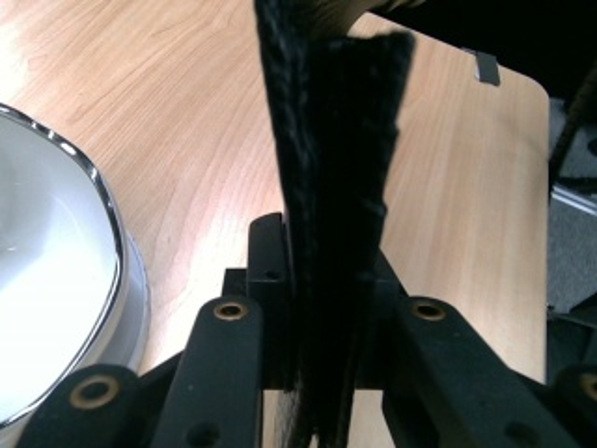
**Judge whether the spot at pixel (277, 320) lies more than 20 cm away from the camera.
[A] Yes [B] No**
[B]

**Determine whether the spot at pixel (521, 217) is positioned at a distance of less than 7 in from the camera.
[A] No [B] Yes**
[A]

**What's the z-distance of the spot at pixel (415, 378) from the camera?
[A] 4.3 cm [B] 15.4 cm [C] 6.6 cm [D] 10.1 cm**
[C]

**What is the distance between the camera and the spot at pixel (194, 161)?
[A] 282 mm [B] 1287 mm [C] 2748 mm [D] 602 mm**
[A]

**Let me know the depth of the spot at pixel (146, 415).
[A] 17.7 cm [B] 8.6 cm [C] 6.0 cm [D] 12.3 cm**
[C]

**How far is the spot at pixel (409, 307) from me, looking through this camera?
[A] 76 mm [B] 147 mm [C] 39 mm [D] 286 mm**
[A]

